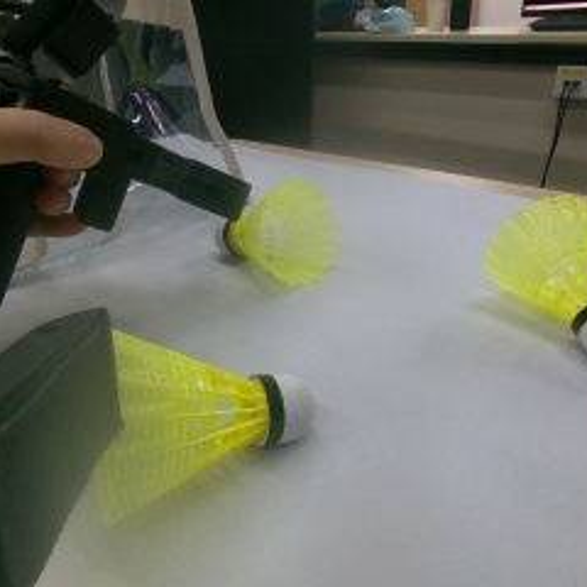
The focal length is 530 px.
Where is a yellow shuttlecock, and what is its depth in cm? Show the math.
Position in the image: (282, 236)
Edge pixels: (259, 203), (315, 278)
Apparent size = √((315 - 259)² + (278 - 203)²) = 94 px
Actual size ≈ 5.9 cm
Depth = focal length × actual size / apparent size = 530 × 5.9 / 94 = 33.3 cm
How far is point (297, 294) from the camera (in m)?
0.314
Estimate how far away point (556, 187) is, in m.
1.454
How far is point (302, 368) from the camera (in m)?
0.250
